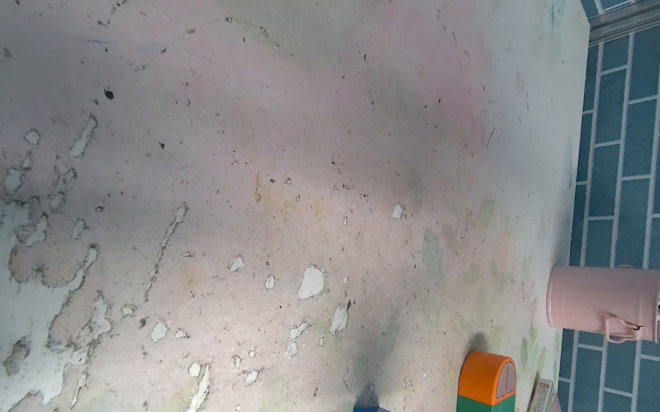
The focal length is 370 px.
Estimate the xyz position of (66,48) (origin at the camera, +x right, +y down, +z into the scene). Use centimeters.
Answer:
(-9.5, -5.3, 12.8)

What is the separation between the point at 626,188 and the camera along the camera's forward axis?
73.3 centimetres

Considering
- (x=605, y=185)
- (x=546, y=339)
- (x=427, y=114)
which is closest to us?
(x=427, y=114)

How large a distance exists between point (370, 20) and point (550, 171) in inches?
17.38

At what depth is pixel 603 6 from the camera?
0.774 metres

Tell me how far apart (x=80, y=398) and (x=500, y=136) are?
1.456 ft

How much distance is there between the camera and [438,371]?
0.330m

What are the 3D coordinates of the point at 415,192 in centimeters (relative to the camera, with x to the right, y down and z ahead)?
(6.5, -0.7, 30.4)

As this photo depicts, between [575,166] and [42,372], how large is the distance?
0.797m

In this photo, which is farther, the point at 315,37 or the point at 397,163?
the point at 397,163

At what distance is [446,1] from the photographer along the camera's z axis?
34.8cm

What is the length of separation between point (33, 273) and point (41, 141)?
4.3cm

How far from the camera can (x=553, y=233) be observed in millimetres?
603

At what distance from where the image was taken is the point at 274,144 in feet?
0.649

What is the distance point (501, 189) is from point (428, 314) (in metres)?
0.192

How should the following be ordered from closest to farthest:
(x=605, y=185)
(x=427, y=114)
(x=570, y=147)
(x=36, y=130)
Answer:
(x=36, y=130) < (x=427, y=114) < (x=570, y=147) < (x=605, y=185)

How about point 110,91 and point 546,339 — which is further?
point 546,339

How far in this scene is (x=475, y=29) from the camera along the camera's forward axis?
393 millimetres

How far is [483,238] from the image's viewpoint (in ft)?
1.321

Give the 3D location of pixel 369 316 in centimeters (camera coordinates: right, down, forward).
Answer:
(2.6, 7.4, 25.5)

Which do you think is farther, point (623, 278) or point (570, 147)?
point (570, 147)

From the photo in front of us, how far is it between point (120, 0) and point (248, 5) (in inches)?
2.49

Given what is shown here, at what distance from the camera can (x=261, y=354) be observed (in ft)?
0.603
